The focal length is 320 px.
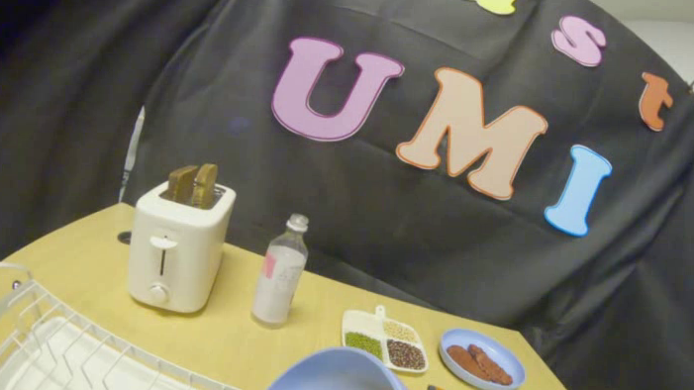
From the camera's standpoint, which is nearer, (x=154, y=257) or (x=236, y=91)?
(x=154, y=257)

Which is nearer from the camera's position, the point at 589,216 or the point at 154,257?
the point at 154,257

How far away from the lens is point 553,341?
780 mm

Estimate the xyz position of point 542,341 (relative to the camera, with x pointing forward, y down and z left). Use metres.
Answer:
(0.784, 0.512, -0.608)

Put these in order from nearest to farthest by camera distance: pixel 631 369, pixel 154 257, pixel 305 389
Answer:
pixel 305 389 < pixel 154 257 < pixel 631 369

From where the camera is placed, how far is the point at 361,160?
2.614ft

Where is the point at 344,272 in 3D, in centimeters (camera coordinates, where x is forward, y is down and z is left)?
(84.3, 23.5, 1.1)

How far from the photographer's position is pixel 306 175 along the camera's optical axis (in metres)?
0.812

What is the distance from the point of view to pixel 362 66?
2.532 feet

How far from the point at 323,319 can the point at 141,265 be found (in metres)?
0.336

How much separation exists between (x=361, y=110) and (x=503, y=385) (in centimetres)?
75.5

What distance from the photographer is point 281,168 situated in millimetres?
814

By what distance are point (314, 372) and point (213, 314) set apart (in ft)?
1.099

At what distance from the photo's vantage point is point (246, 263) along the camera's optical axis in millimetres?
656

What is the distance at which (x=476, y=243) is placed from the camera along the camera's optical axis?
2.624 feet

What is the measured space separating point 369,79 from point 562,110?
0.544 m

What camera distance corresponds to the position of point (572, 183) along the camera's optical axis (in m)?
0.772

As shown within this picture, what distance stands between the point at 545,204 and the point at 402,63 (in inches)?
22.99

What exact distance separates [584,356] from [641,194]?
687mm

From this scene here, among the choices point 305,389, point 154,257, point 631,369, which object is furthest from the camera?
point 631,369

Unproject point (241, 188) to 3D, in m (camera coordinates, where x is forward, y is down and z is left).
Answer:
(0.828, -0.031, 0.280)

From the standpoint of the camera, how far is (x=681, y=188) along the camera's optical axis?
28.34 inches
